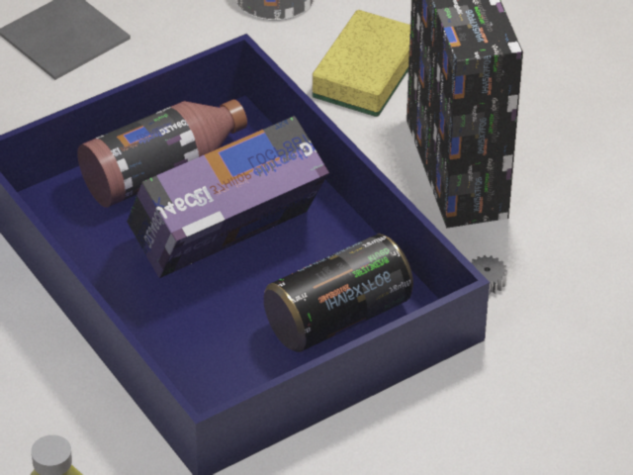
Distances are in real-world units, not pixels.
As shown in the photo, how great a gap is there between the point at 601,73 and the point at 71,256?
1.886 feet

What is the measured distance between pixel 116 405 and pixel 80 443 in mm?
52

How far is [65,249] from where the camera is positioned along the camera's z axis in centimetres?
226.5

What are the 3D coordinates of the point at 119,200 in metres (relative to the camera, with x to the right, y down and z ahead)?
(-0.184, -0.035, 2.285)

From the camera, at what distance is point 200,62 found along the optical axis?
235.3 cm

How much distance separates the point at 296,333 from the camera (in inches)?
84.30

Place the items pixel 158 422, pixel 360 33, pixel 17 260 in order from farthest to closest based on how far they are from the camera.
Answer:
pixel 360 33 > pixel 17 260 > pixel 158 422

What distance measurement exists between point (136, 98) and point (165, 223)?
207mm

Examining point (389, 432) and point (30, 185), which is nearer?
point (389, 432)

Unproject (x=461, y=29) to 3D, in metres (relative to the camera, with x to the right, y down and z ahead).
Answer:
(0.129, -0.185, 2.176)

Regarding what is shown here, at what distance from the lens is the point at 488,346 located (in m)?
2.186

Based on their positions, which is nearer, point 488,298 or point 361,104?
point 488,298

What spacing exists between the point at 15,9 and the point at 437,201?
511mm

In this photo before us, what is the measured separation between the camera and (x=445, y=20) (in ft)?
7.168

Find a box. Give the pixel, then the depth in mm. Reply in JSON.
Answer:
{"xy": [226, 196], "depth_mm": 2193}

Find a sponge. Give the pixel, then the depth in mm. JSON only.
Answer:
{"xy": [364, 63], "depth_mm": 2409}

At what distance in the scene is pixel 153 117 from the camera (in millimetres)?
2304

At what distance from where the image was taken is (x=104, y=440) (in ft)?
6.910

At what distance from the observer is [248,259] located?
225.8 cm
